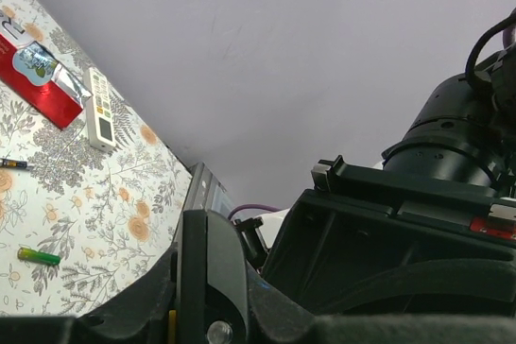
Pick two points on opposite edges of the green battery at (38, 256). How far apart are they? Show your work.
Physical size ~ 4.4 cm
Edge pixels: (18, 252), (60, 261)
Size in the image = sqrt((60 - 18)**2 + (261 - 252)**2) = 43 px
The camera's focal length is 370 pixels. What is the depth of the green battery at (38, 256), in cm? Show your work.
Distance from the camera = focal length * physical size / size in the image = 370 * 4.4 / 43 = 37.9 cm
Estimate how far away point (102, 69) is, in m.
0.69
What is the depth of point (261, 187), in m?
0.82
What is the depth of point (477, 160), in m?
0.18
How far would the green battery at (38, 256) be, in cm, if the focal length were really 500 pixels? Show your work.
Distance from the camera = focal length * physical size / size in the image = 500 * 4.4 / 43 = 51.2 cm
